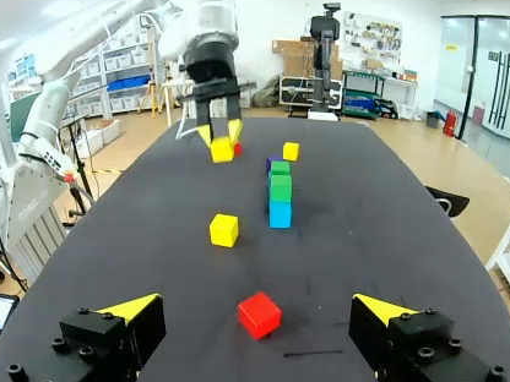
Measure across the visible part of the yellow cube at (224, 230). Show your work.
Real size ≈ 4.3 cm
Opposite edges: (224, 214), (224, 246)
Apparent size = 246 - 214 = 32 px
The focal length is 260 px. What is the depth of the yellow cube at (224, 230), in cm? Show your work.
Depth = focal length * real size / apparent size = 260 * 4.3 / 32 = 34.9 cm
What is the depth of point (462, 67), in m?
3.107
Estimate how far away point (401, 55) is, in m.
3.745
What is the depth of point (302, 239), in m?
0.360
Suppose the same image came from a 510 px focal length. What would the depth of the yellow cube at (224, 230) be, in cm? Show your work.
Depth = focal length * real size / apparent size = 510 * 4.3 / 32 = 68.5 cm
